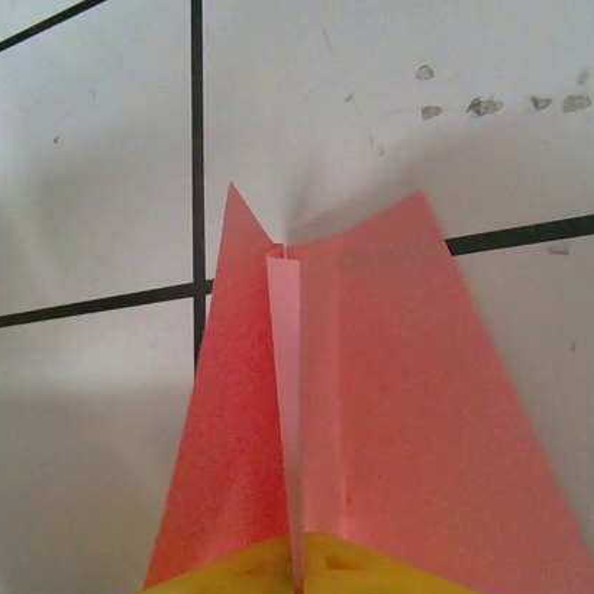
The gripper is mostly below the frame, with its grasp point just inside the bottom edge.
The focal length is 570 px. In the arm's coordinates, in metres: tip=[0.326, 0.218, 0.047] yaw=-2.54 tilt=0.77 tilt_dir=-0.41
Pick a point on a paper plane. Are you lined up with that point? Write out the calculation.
Paper plane: pixel (400, 433)
Where the gripper would land, going straight down: (372, 535)
Gap right in the picture ≈ 0.008 m
Gap up in the picture ≈ 0.022 m
Picture right, in the arm's axes = (cos(yaw), sin(yaw)) = (cos(-2.54), sin(-2.54)) = (-0.824, -0.566)
Picture up, in the arm's axes = (-sin(yaw), cos(yaw)) = (0.566, -0.824)
Move = gap right × picture right + gap up × picture up = 0.008 × (-0.824, -0.566) + 0.022 × (0.566, -0.824) = (0.006, -0.023) m
Goal = tip + move = (0.326, 0.218) + (0.006, -0.023) = (0.332, 0.195) m
Distance to move = √(0.006² + (-0.023)²) = 0.024 m
Lined up (within 0.02 m)? 0.024 ≥ 0.02, so no
